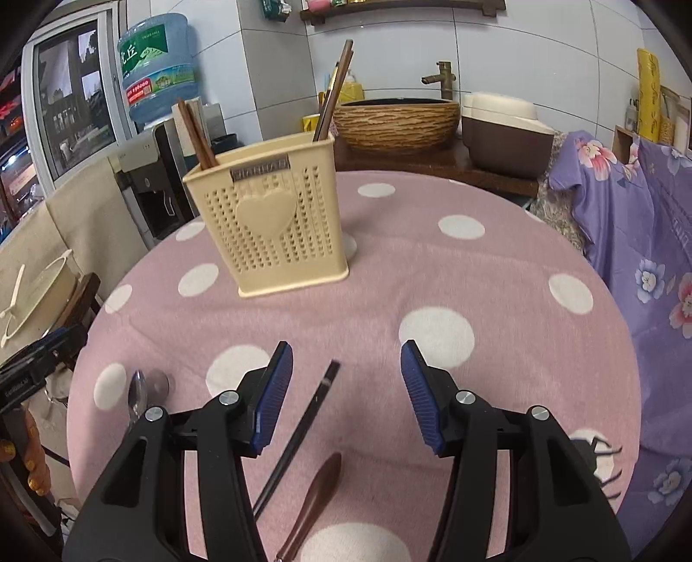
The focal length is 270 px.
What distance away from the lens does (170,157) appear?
58.7cm

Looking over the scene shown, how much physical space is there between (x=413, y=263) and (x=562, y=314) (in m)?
0.186

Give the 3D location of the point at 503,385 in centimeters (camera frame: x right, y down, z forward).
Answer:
(12.8, 8.6, 17.7)

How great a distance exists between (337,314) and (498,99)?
0.524m

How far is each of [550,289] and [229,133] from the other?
3.200ft

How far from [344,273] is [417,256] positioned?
9.0 cm

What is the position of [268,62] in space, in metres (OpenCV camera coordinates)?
(-0.258, -0.719, 0.632)

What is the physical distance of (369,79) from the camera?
2.689 feet

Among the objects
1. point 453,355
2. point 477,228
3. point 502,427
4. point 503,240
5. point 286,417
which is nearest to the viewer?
point 502,427

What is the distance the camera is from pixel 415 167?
574mm

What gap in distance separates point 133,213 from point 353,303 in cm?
100.2

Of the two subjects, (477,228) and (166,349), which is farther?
(477,228)

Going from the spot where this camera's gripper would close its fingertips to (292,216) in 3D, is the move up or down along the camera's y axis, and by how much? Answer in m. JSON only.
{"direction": "up", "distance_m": 0.094}

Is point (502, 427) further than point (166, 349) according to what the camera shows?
No

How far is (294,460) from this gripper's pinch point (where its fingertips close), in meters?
0.105

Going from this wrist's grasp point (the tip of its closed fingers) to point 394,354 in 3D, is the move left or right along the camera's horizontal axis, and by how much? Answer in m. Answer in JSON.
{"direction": "right", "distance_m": 0.040}

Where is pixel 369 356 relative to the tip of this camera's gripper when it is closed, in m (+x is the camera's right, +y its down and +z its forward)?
(0.018, 0.029, 0.090)

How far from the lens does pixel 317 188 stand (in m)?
0.224

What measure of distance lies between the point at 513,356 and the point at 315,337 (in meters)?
0.182

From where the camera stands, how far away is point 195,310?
0.289 metres

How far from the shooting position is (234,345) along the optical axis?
0.244 metres

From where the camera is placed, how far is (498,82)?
2.107ft

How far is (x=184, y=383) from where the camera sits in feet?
0.694

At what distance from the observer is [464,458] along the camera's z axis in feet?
0.166

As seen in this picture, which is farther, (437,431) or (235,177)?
(235,177)

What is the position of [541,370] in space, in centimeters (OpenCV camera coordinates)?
(17.0, 8.0, 17.6)

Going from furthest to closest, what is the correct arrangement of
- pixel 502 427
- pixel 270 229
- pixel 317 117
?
1. pixel 317 117
2. pixel 270 229
3. pixel 502 427
